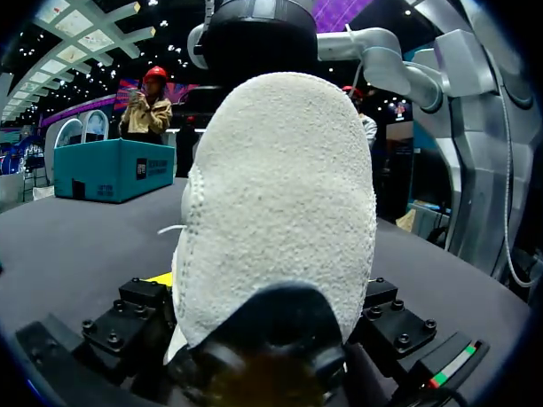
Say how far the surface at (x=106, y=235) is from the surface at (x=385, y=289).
distance from the surface at (x=106, y=235) to the surface at (x=385, y=289) is roughly 0.29 m

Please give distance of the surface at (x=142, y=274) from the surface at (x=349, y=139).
As the crow flies, the surface at (x=142, y=274) to the surface at (x=349, y=139) is 0.18 m.

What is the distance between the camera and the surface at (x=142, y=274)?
The estimated depth of the surface at (x=142, y=274) from the camera is 0.13 m.

